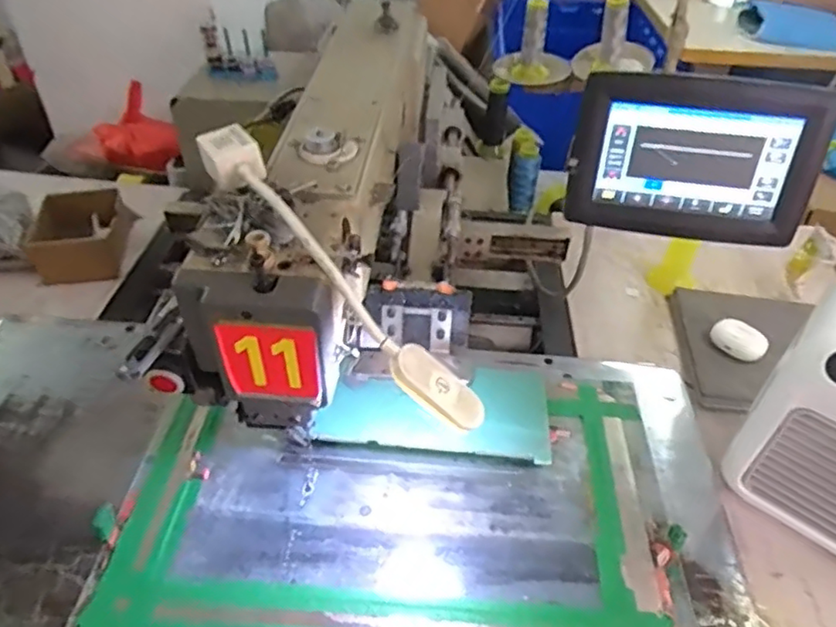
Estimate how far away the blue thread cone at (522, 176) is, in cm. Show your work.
Edge pixels: (529, 129), (517, 214)
Real size ≈ 14.8 cm
Size in pixels = √((529 - 517)² + (214 - 129)²) = 86 px
Focal length ≈ 620 px
Distance = focal length · real size / size in pixels = 620 · 14.8 / 86 = 106.7 cm
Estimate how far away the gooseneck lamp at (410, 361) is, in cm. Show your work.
Edge pixels: (208, 131), (468, 430)
Real size ≈ 29.2 cm
Size in pixels = √((468 - 208)² + (430 - 131)²) = 396 px
Distance = focal length · real size / size in pixels = 620 · 29.2 / 396 = 45.7 cm
